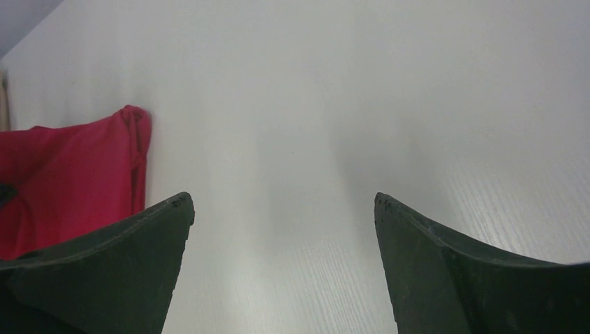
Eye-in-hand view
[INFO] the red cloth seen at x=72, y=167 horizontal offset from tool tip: left by 0.290m
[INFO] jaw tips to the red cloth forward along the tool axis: 0.170m
